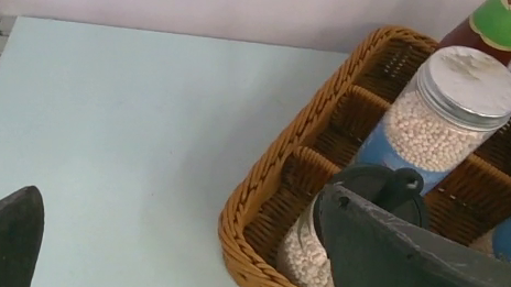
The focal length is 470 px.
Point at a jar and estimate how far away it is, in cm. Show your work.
Position in the image: (457, 100)
Opposite edges: (401, 93), (475, 149)
Apparent span = sqrt((475 - 401)^2 + (149 - 93)^2) = 93 px
True span: about 5.6 cm
Depth = focal length * true span / apparent span = 470 * 5.6 / 93 = 28.3 cm
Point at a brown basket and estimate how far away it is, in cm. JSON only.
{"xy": [477, 196], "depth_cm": 38.8}
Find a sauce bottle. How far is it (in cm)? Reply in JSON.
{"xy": [500, 25], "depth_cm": 32.4}
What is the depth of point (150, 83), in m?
0.467
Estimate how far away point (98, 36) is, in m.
0.497
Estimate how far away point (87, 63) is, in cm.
47.6
